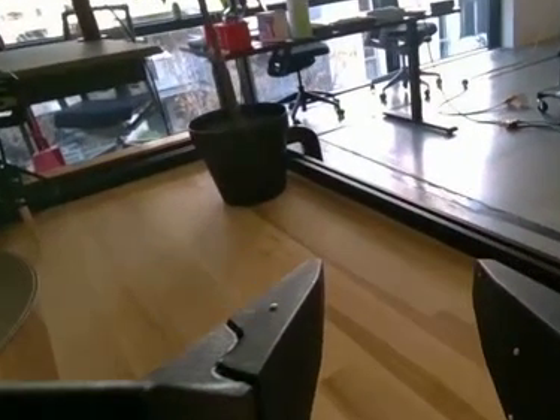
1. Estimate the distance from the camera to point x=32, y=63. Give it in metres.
~1.05 meters
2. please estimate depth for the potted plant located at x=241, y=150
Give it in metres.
~0.56 meters
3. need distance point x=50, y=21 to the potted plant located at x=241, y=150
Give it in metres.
~3.19 meters
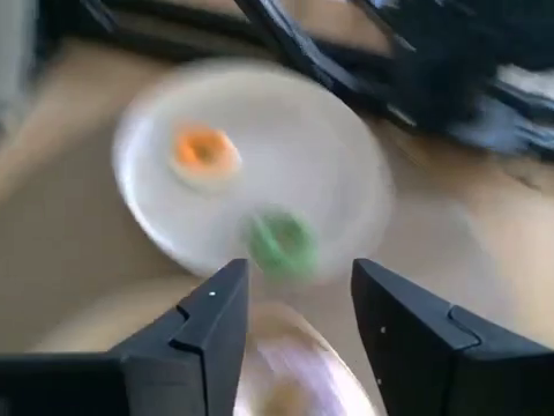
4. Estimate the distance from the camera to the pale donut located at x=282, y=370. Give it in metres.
~0.19 meters
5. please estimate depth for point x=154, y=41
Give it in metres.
~0.34 meters
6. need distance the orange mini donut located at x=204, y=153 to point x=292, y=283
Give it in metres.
~0.12 meters
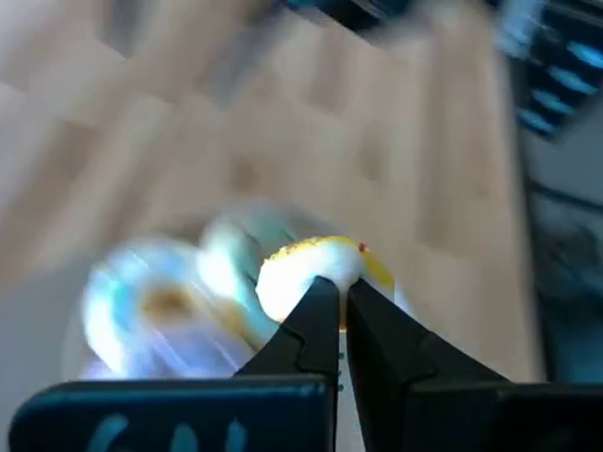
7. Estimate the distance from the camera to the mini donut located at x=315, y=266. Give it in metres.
~0.11 meters
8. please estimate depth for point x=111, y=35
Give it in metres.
~0.39 meters
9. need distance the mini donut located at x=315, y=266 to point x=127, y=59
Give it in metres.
~0.36 meters
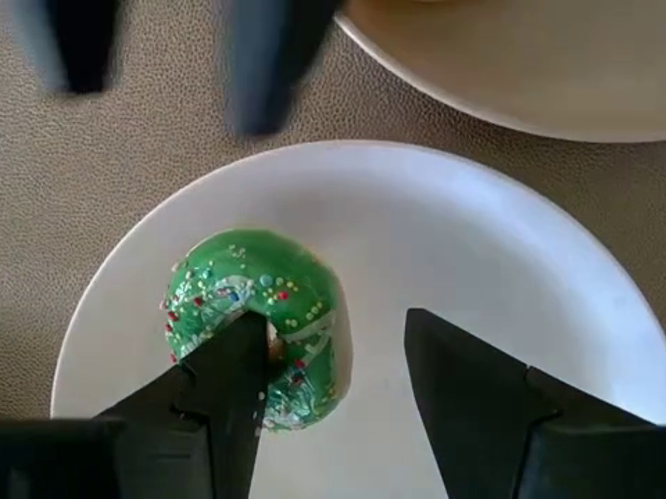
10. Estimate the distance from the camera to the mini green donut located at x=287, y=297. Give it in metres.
~0.10 meters
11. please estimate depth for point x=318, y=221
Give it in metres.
~0.14 meters
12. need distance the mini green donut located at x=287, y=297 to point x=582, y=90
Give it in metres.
~0.11 meters
